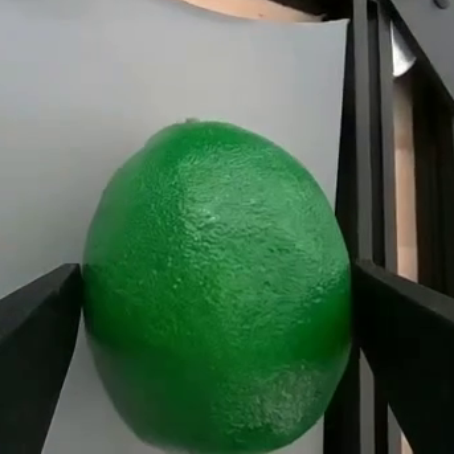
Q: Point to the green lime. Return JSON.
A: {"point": [213, 289]}
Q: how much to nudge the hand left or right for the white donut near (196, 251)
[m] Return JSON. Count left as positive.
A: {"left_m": null}
